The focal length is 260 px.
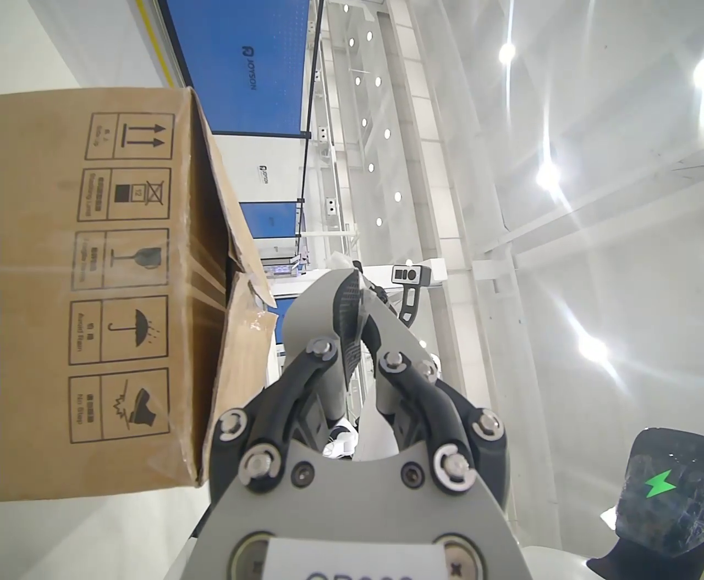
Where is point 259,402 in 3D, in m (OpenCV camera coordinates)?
(-0.030, 0.034, 0.079)

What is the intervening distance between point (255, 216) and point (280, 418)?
16.415 feet

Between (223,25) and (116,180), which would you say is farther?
(223,25)

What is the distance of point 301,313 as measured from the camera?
0.108m

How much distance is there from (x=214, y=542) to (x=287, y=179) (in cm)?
409.0

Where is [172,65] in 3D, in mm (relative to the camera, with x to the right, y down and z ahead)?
(-1476, -1776, 1917)

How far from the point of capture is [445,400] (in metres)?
0.076

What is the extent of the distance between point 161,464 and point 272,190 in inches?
166.97

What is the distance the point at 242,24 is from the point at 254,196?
2.393 meters

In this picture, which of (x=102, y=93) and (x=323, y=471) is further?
(x=102, y=93)

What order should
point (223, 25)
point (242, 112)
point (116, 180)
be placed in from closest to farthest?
point (116, 180)
point (223, 25)
point (242, 112)

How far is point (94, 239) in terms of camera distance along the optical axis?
0.447 feet

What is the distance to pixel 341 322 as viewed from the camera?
0.354 feet

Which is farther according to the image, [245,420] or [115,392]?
[115,392]

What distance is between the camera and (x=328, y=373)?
0.088m

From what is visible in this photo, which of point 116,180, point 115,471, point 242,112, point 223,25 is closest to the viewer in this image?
point 115,471

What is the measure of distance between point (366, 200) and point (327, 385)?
787.9 cm

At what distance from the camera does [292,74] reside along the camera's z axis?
7.202 feet

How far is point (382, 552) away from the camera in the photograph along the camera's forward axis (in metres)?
0.047

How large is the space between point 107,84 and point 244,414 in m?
1.925

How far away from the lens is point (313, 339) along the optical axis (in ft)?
0.307

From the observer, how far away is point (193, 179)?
164 millimetres

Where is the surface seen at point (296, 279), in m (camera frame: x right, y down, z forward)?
(-1.621, -0.270, 6.823)
